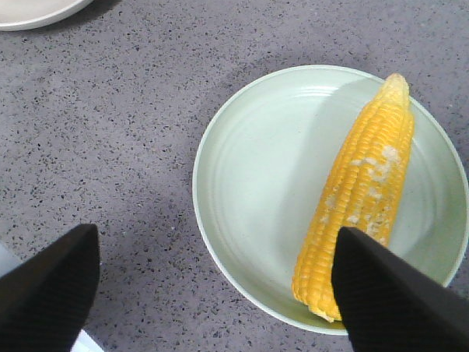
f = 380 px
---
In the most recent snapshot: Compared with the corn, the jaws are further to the left in the image.
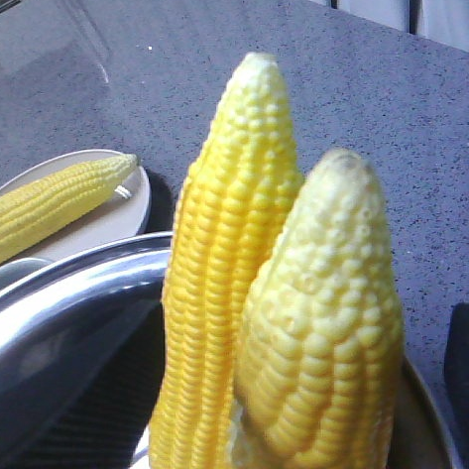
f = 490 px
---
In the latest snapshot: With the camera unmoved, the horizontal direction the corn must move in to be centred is right.
